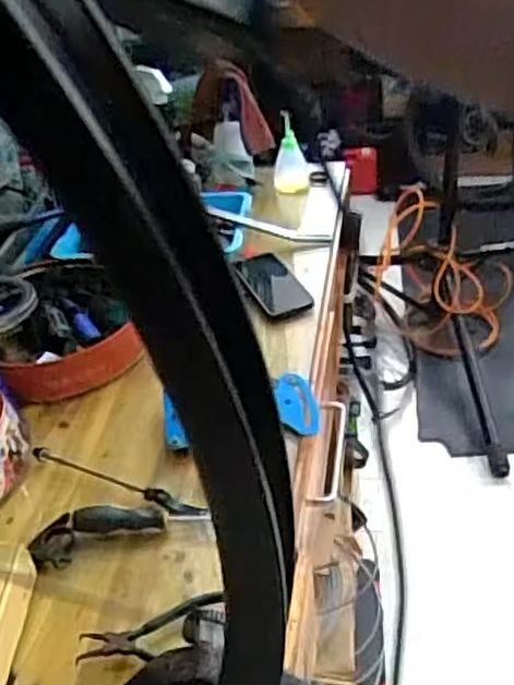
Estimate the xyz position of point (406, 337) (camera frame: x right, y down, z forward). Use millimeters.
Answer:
(476, -15, 2427)

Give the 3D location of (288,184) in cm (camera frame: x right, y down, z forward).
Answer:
(6.8, -33.3, 164.3)

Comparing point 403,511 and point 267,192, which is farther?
point 403,511

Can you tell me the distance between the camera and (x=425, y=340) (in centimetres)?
242.0

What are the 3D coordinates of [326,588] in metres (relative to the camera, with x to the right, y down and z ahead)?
(0.111, 0.389, 1.191)

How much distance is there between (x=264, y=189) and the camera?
1.635 metres

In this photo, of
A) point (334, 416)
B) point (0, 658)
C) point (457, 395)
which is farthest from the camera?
point (457, 395)

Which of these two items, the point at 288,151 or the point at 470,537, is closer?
the point at 288,151

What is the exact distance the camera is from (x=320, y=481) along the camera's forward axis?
1.145 metres

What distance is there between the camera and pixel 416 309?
101.07 inches

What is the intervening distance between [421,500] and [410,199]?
3.042ft

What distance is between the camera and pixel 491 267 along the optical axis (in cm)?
264.0

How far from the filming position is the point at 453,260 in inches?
99.56

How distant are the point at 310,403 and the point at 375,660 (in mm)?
468

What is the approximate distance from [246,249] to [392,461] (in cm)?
89.5

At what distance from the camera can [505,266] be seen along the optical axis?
265.6cm

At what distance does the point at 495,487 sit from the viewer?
6.450 ft

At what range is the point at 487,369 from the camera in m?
2.349

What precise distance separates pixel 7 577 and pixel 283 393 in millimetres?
410

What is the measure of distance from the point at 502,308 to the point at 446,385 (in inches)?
17.41

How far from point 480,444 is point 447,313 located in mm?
539

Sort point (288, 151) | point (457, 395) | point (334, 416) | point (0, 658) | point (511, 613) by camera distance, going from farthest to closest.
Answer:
point (457, 395)
point (511, 613)
point (288, 151)
point (334, 416)
point (0, 658)

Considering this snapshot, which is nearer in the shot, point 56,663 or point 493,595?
point 56,663
